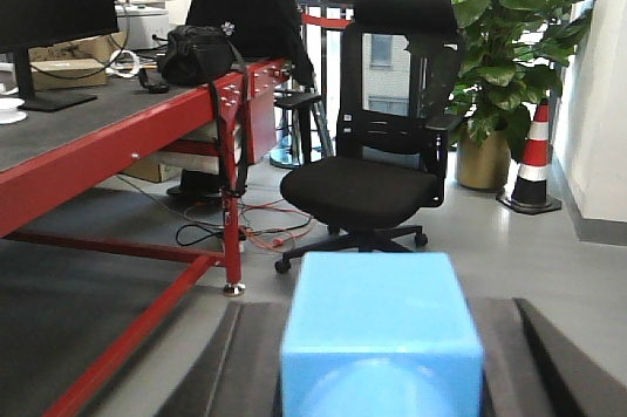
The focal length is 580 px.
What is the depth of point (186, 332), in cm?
183.5
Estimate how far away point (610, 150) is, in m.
2.266
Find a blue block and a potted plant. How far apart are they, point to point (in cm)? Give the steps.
Blue block: pixel (381, 329), depth ≈ 8.5 cm
Potted plant: pixel (517, 28), depth ≈ 260.6 cm
Offset across the image ≈ 97.0 cm
Depth offset = 260.6 - 8.5 = 252.1 cm
Straight-line distance = sqrt(offset across the image^2 + depth offset^2) = sqrt(97.0^2 + 252.1^2) = 270.1 cm
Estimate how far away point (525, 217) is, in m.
2.628
